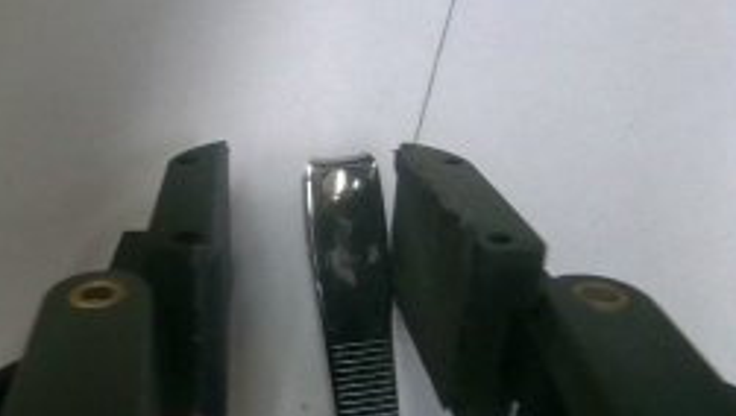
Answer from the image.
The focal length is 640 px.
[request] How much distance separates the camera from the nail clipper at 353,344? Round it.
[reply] 4 inches
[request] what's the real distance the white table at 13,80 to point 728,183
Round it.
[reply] 5 inches
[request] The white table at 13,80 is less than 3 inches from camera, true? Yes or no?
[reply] No
